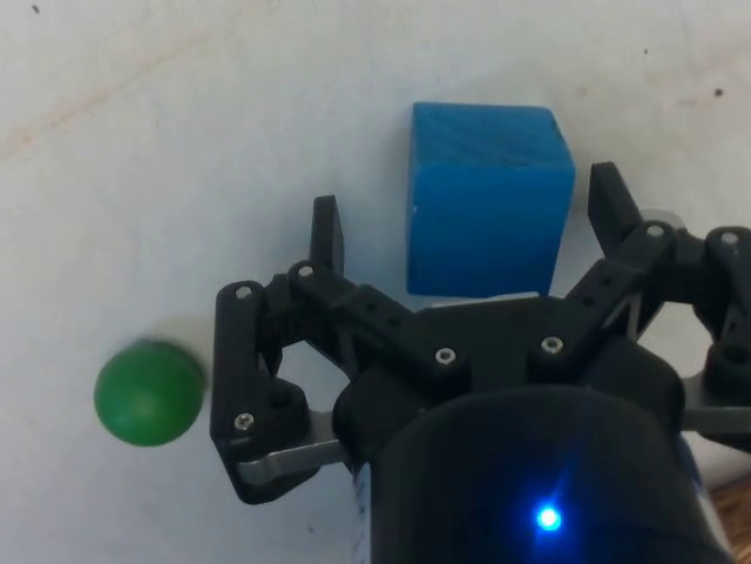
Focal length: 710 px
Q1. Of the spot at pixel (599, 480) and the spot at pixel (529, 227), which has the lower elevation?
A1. the spot at pixel (529, 227)

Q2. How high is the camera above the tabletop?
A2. 24.6 cm

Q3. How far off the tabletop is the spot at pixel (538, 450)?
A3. 17.0 cm

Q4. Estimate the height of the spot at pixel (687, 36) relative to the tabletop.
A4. 0.0 cm

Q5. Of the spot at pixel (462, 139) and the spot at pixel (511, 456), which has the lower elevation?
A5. the spot at pixel (462, 139)

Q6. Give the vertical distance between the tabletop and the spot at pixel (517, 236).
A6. 5.5 cm

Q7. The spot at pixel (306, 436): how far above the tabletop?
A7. 14.2 cm

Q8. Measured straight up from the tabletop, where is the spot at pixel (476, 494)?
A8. 17.7 cm

